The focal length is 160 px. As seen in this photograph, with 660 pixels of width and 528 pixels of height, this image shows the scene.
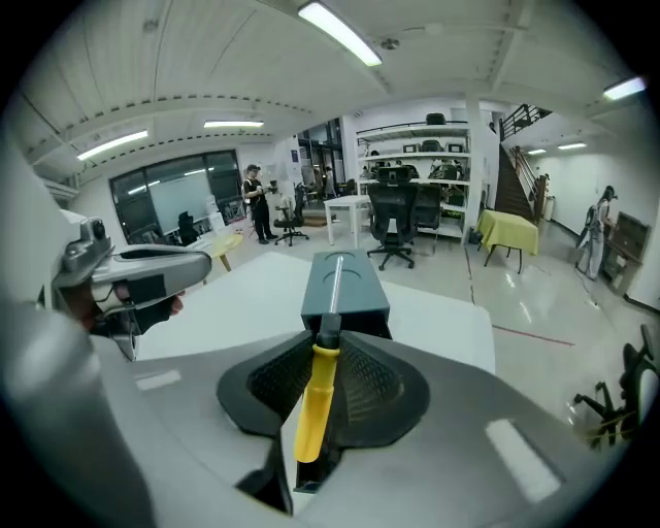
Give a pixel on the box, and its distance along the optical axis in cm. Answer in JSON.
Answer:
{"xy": [345, 294], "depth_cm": 28.1}

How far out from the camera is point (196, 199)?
3.296 m

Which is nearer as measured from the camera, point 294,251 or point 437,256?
point 437,256

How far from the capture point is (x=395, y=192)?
4.454 feet

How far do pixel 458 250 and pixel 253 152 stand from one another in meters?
5.659

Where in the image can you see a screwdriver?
(315, 403)

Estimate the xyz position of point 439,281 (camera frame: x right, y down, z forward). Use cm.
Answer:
(123.3, 25.9, 151.2)

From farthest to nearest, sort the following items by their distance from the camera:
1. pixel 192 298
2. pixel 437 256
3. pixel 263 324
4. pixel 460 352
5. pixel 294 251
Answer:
1. pixel 294 251
2. pixel 437 256
3. pixel 192 298
4. pixel 263 324
5. pixel 460 352

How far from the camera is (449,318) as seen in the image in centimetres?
26.5

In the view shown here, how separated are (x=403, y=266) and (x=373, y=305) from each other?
6.034ft

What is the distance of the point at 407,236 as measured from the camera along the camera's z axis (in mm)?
1584

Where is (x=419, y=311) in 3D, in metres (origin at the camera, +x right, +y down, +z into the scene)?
(0.194, 0.117, 0.298)

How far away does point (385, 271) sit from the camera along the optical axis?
71.65 inches

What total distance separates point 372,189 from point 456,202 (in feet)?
6.050

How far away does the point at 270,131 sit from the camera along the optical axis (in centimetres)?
370.7

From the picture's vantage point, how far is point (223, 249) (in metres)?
1.048

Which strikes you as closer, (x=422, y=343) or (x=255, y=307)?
(x=422, y=343)

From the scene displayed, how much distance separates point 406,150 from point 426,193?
1.103 metres

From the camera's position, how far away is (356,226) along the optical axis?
2258 millimetres
